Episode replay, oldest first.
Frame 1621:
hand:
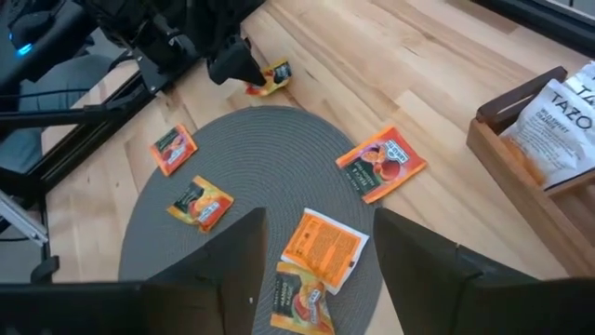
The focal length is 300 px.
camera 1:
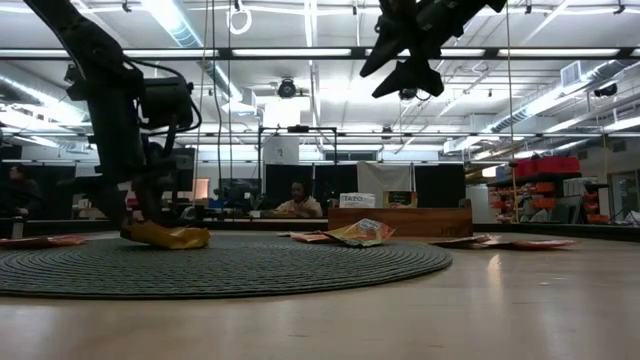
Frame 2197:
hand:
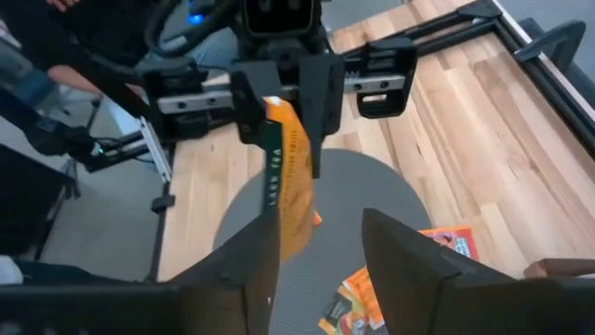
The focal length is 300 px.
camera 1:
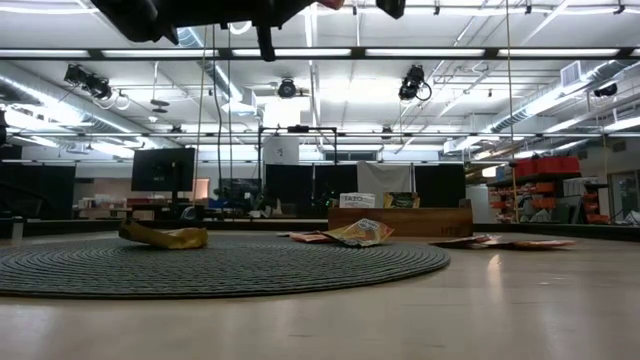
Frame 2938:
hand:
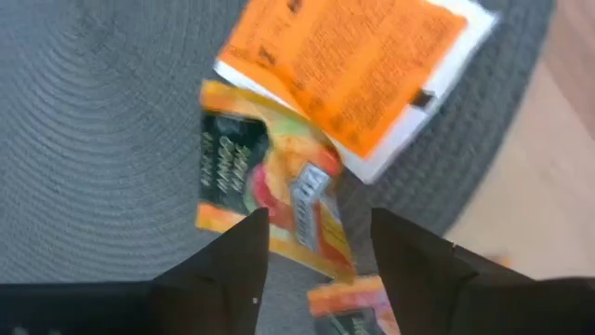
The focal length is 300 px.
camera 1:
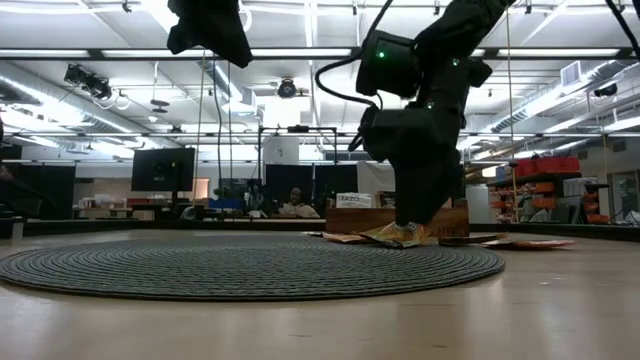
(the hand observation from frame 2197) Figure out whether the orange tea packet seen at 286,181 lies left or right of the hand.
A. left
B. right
A
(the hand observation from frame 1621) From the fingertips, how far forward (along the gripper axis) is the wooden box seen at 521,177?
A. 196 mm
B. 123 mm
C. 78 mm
B
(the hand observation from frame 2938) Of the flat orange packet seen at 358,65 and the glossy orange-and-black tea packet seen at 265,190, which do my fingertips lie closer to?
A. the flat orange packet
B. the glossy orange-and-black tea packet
B
